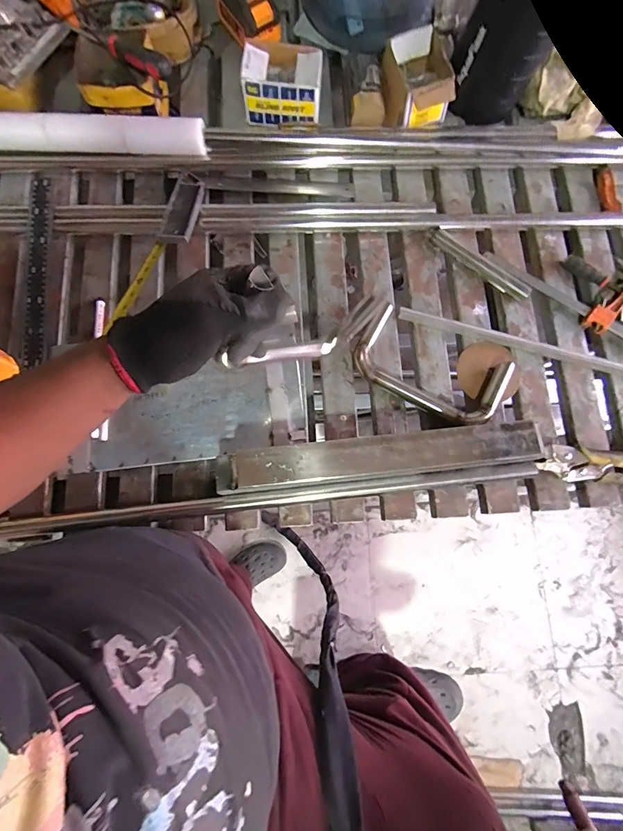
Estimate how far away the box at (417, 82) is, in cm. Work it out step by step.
Edge pixels: (417, 28), (417, 129)
Physical span ≈ 17.1 cm
Span in pixels = 129 − 28 = 101 px
Focal length ≈ 390 px
Distance = focal length × physical span / span in pixels = 390 × 17.1 / 101 = 66.0 cm
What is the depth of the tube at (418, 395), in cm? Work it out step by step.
Edge pixels: (360, 335), (502, 402)
Physical span ≈ 24.3 cm
Span in pixels = √((502 − 360)² + (402 − 335)²) = 157 px
Distance = focal length × physical span / span in pixels = 390 × 24.3 / 157 = 60.4 cm
